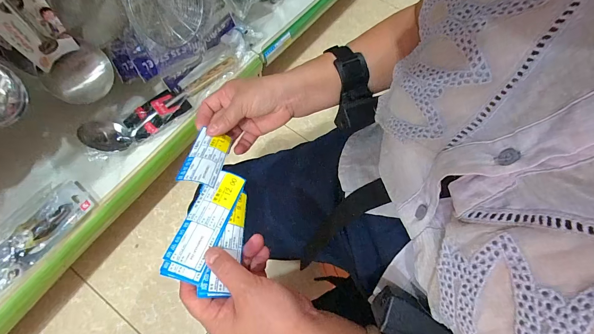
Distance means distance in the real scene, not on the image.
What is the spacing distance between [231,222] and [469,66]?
0.233 m

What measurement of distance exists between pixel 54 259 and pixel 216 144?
0.463 metres

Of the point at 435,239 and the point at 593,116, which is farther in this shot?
the point at 435,239

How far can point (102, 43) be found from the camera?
0.514m

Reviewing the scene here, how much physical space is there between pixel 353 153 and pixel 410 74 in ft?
0.442

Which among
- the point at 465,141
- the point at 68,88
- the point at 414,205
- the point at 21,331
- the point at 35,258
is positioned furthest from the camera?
the point at 21,331

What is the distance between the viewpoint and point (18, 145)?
649 mm

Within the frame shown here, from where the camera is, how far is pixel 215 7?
1.815 ft

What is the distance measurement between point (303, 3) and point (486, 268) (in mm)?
841

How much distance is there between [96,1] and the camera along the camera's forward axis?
463 mm

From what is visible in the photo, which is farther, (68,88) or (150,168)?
(150,168)

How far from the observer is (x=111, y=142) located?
58.9 cm

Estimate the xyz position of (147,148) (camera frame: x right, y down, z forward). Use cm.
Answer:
(-30.4, -3.8, 60.8)

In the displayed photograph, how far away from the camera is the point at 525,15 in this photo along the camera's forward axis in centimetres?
17.2

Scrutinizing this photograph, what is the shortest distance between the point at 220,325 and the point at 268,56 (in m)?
0.635

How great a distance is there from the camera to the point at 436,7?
0.244 meters

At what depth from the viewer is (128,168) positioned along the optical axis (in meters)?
0.601

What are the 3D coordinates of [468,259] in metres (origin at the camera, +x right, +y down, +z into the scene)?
(0.107, 0.057, 0.185)

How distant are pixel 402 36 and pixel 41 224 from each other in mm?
663

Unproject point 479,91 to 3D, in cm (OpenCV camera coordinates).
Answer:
(11.9, -4.9, 19.5)

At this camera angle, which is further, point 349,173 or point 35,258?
point 35,258

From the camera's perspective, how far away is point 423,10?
0.258 m

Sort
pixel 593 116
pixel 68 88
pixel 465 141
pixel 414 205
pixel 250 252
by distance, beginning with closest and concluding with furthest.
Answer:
pixel 593 116 → pixel 465 141 → pixel 414 205 → pixel 250 252 → pixel 68 88
